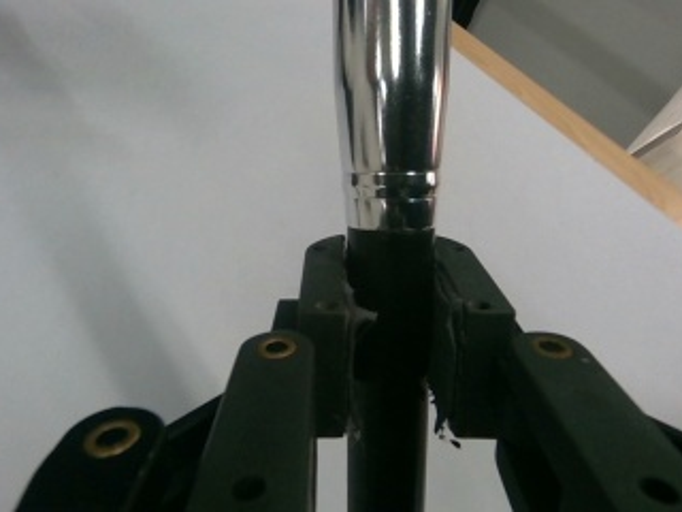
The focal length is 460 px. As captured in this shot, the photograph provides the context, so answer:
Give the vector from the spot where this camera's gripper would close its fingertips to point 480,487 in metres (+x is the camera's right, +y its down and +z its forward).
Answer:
(0.045, 0.083, 0.066)

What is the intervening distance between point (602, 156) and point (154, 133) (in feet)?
1.239

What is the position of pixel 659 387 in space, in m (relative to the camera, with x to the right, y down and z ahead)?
(0.162, 0.067, 0.234)

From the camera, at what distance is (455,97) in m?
0.371

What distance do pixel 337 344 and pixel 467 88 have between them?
0.363 metres

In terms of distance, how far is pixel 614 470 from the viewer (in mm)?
48

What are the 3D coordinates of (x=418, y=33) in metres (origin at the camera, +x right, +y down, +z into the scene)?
(0.013, -0.038, 0.078)

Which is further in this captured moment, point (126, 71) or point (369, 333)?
point (126, 71)

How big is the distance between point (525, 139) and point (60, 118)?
1.028 ft

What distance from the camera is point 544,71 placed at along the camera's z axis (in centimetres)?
162.8

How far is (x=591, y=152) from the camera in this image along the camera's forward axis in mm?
417

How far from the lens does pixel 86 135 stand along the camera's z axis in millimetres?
243

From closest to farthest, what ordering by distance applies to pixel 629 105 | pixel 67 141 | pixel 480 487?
pixel 480 487, pixel 67 141, pixel 629 105

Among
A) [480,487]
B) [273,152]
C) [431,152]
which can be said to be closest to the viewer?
[431,152]

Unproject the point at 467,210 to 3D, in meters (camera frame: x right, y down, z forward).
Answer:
(0.078, -0.028, 0.284)

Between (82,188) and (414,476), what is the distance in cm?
20.3

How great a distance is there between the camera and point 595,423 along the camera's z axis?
0.055m

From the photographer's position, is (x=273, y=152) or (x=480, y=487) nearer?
(x=480, y=487)

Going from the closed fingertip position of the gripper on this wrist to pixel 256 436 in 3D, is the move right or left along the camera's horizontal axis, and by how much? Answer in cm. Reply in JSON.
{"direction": "left", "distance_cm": 1.9}

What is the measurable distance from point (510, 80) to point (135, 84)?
36.1 cm

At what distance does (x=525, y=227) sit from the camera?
0.288 m

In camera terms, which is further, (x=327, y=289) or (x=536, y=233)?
(x=536, y=233)

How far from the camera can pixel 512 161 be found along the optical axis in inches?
13.13

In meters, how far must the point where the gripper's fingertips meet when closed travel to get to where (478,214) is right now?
0.190

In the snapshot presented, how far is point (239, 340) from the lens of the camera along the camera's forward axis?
0.193 m

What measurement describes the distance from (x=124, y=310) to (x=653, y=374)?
0.847ft

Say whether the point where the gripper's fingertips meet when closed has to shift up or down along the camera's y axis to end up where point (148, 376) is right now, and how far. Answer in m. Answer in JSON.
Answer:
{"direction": "down", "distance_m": 0.039}
